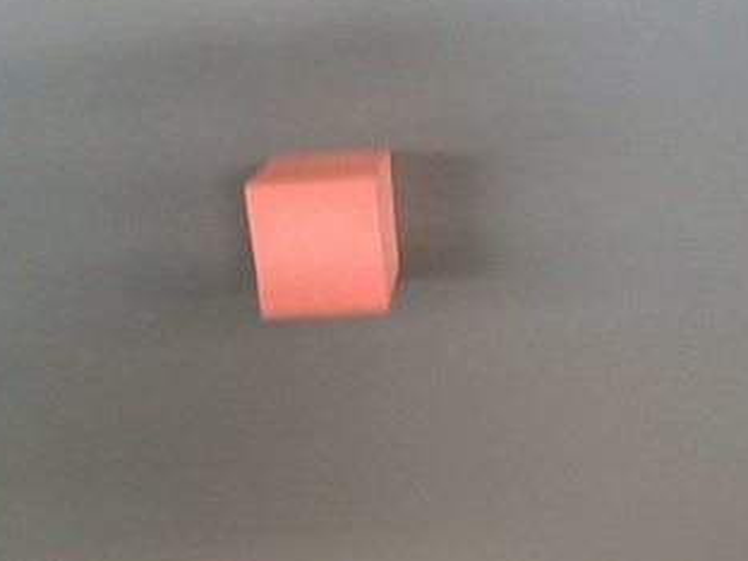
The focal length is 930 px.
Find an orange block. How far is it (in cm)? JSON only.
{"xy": [320, 207], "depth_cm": 41.3}
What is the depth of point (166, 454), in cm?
53.2
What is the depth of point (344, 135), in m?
0.463
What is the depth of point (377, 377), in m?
0.510
